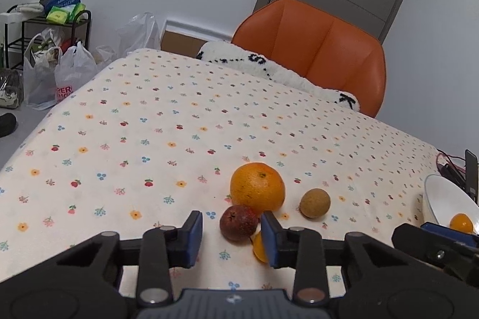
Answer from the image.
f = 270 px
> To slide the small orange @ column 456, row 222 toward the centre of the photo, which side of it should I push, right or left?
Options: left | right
right
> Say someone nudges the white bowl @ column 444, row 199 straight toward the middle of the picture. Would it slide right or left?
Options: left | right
left
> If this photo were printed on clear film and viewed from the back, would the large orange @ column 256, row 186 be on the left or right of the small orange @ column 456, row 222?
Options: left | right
right
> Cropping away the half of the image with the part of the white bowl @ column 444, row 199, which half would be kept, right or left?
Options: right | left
left
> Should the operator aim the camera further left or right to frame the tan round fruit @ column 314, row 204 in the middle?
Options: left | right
right
